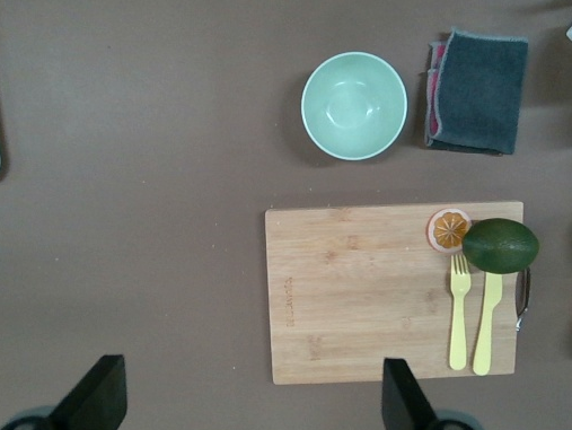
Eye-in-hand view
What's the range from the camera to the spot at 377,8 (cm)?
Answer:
Estimated at 52.5 cm.
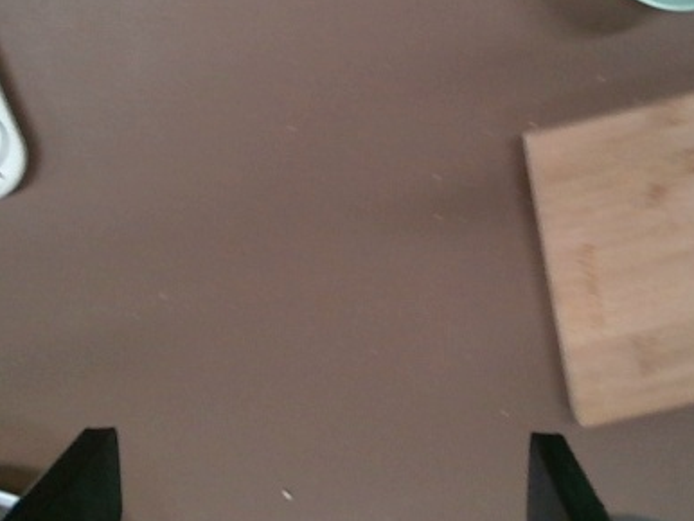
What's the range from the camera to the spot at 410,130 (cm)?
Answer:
Estimated at 47.4 cm.
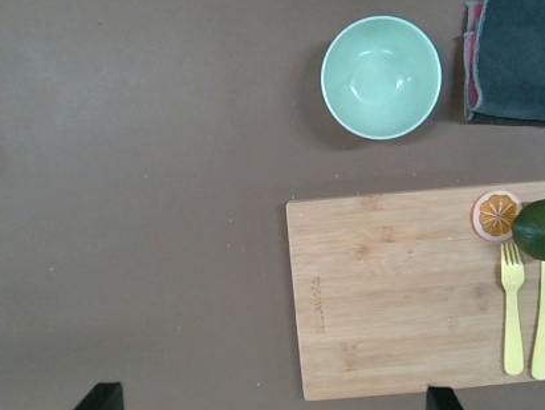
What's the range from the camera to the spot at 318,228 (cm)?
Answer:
Estimated at 57.1 cm.
